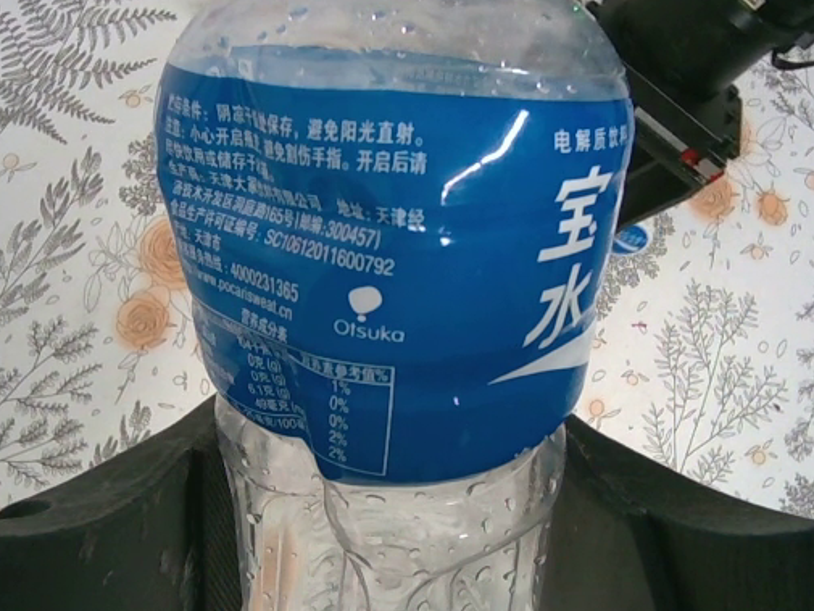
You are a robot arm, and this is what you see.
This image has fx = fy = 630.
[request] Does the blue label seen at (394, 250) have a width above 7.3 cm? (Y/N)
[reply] N
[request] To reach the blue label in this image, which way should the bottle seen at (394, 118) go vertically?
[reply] down
